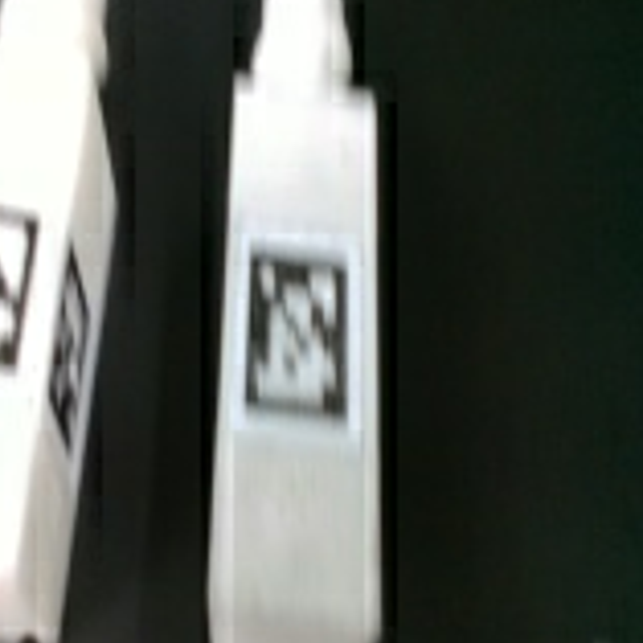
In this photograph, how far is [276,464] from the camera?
4.55 inches

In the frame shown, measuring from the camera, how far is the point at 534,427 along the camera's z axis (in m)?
0.162

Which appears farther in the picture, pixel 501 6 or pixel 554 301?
pixel 501 6

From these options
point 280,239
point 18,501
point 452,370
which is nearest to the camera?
point 18,501

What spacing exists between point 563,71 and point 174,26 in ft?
0.371

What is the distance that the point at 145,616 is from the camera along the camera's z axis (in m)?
0.137

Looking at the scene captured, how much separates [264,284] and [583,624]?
8.5cm

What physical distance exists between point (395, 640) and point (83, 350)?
0.254ft

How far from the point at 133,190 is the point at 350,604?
9.1cm

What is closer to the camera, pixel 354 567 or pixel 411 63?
pixel 354 567

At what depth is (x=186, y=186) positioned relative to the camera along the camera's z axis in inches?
6.65

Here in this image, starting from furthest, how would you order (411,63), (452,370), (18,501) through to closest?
(411,63)
(452,370)
(18,501)

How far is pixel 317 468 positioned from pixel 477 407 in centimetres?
5.9

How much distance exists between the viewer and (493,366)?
0.542ft

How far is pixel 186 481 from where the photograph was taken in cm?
14.6

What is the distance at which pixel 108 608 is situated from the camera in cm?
13.6

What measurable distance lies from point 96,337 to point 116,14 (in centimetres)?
6.1

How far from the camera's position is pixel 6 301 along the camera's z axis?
0.119 metres

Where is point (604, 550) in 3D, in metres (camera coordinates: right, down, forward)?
(0.065, 0.030, 0.155)

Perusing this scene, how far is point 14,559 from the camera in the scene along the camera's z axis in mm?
106

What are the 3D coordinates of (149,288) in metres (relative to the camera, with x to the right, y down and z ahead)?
(-0.043, -0.005, 0.159)

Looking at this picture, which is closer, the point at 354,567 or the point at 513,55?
the point at 354,567

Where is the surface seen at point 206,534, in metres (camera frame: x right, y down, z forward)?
(-0.026, 0.027, 0.144)
